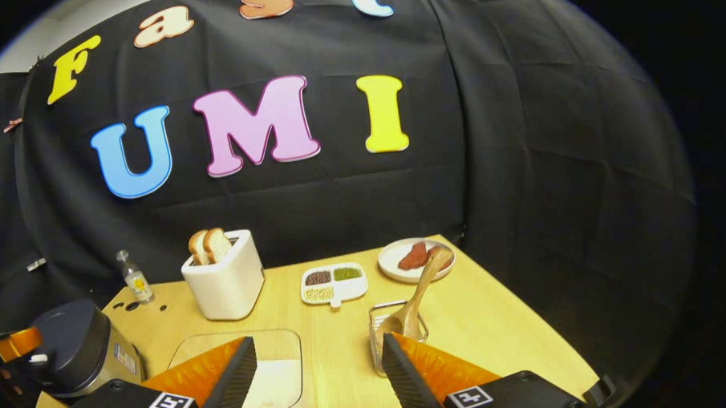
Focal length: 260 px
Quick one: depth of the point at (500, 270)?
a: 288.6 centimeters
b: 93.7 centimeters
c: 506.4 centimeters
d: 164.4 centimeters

b: 93.7 centimeters

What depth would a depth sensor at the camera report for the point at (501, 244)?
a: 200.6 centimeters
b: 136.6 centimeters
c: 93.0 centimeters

c: 93.0 centimeters

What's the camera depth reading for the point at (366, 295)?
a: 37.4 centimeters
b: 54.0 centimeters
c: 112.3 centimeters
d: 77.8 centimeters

b: 54.0 centimeters

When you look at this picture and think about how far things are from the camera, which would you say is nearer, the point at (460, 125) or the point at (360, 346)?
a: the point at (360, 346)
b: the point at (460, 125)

a: the point at (360, 346)

